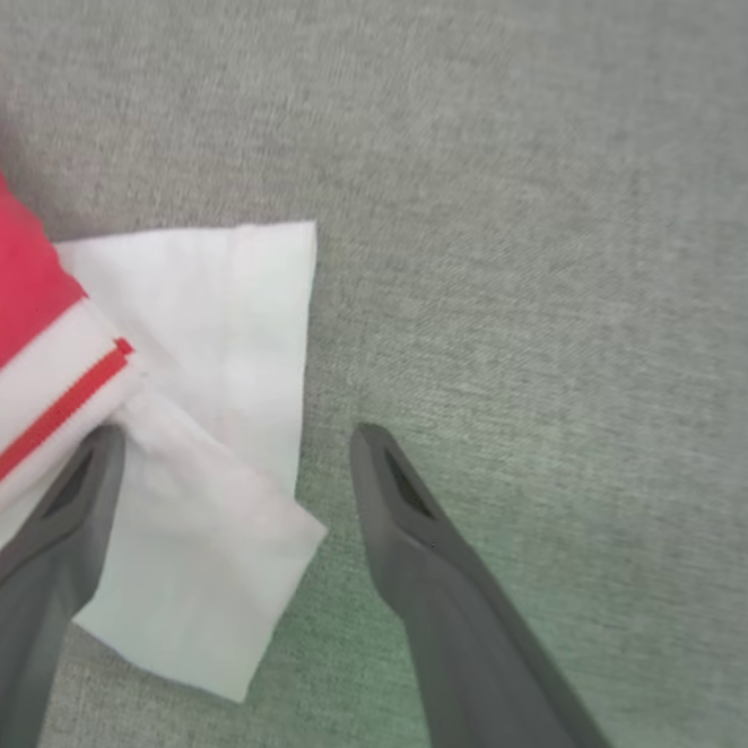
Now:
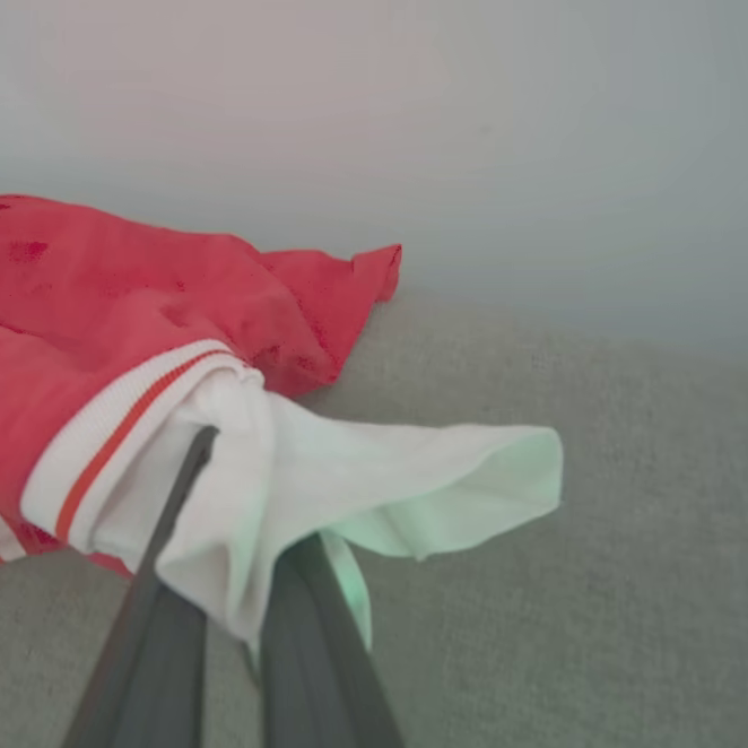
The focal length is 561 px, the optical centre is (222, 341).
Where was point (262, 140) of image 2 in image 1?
out of view
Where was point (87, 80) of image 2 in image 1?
out of view
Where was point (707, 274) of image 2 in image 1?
out of view
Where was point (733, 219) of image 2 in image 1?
out of view
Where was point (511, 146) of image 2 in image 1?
out of view
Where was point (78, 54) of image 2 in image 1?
out of view
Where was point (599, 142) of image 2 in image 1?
out of view
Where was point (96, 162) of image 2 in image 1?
out of view
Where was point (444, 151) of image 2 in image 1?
out of view
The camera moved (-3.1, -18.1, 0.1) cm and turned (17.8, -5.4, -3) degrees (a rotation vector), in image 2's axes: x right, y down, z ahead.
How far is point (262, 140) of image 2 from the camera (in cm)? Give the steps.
Match in image 1: out of view, so can't triangulate
Depth ≈ 37.5 cm
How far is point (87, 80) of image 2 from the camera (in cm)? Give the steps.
Match in image 1: out of view, so can't triangulate
Depth ≈ 37.1 cm
